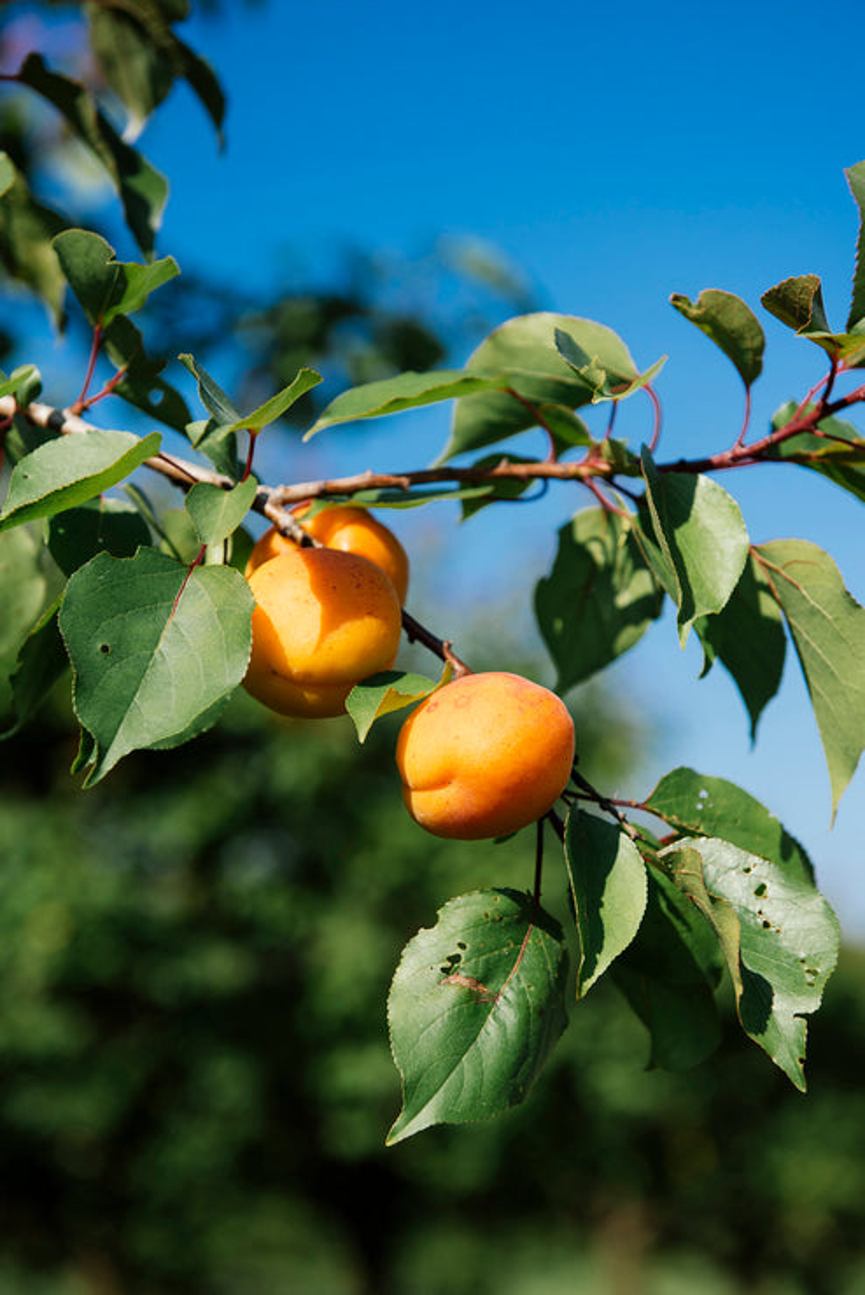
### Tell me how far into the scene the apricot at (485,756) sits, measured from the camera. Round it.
37 cm

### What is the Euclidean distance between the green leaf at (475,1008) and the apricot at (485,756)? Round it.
6 cm

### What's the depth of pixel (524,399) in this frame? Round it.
49 cm

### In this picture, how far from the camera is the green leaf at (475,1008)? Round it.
37 cm

